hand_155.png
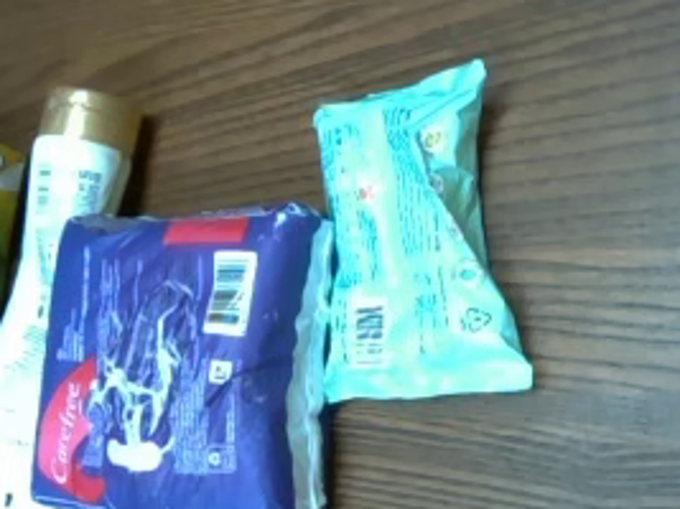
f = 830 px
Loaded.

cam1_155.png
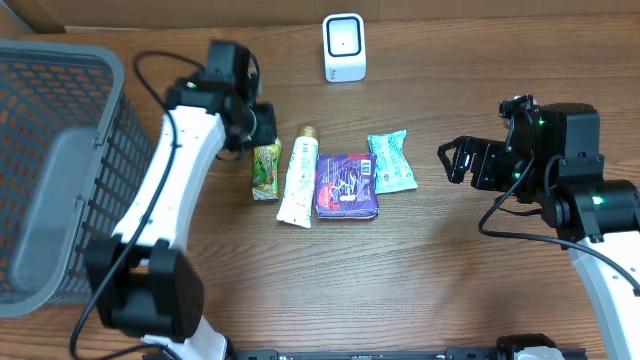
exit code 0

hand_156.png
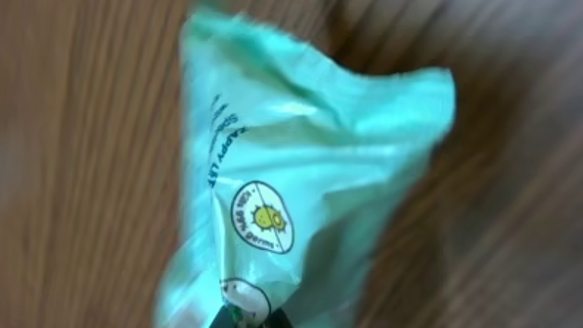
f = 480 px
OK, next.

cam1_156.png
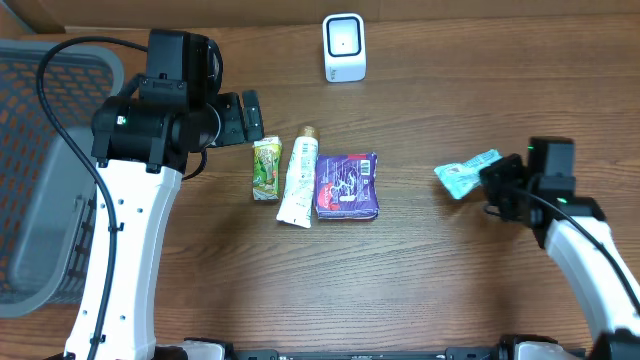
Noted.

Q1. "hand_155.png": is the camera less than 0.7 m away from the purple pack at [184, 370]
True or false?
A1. True.

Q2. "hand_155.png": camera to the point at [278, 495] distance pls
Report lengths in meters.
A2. 0.31

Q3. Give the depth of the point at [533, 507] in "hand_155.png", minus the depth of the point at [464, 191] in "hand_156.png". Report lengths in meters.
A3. 0.16

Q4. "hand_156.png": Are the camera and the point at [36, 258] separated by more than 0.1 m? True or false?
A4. True.

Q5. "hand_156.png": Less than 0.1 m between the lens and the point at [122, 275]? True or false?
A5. False.

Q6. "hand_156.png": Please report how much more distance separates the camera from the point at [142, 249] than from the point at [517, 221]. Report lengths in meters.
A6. 0.10

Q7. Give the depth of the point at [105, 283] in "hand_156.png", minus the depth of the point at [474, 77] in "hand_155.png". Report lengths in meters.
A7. -0.04

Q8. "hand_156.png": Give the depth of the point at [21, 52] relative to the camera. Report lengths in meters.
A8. 0.26

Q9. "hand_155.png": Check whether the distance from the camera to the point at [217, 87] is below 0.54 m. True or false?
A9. True.

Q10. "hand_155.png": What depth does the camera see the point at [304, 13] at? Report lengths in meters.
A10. 0.40

